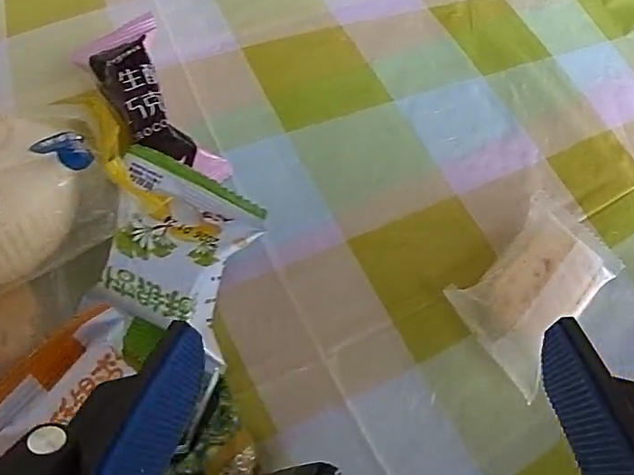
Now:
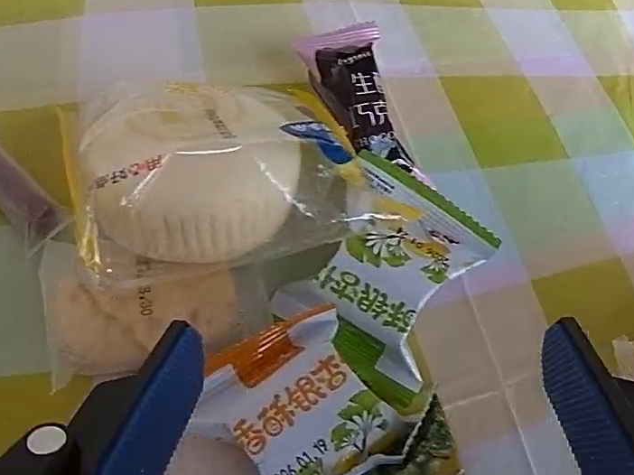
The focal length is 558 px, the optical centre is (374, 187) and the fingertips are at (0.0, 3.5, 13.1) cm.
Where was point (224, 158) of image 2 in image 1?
out of view
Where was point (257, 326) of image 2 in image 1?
[51, 334]
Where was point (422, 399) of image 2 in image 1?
[212, 384]
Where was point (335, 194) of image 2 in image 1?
[109, 195]
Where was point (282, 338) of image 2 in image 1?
[69, 342]
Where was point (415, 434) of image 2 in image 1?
[197, 422]
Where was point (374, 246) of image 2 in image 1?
[140, 240]
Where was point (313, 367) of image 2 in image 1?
[93, 368]
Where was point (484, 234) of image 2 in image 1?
[249, 207]
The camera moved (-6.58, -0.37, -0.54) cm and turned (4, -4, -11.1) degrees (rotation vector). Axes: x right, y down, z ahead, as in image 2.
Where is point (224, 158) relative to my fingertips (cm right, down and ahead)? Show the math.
Same point in image 1: out of view, so can't triangulate
Depth by eye ≈ 14.7 cm
Right of the camera = (x − centre x) × depth / focal length = (224 − 374) × 14.7 / 558 = -4.0 cm
Down from the camera = (y − centre y) × depth / focal length = (158 − 187) × 14.7 / 558 = -0.8 cm
From the fingertips = (right, down, depth) − fingertips = (-4.0, -0.8, 14.7) − (0.0, 3.5, 13.1) = (-4.0, -4.3, 1.6) cm
Is that point where the fingertips would close? no
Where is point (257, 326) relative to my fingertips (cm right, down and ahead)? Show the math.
Same point in image 1: (51, 334)
Lens distortion: too large to triangulate
Depth by eye ≈ 16.6 cm
Right of the camera ≈ -3.6 cm
Down from the camera ≈ 4.3 cm
From the fingertips = (right, down, depth) − fingertips = (-3.6, 4.3, 16.6) − (0.0, 3.5, 13.1) = (-3.6, 0.8, 3.5) cm
Is that point where the fingertips would close? no
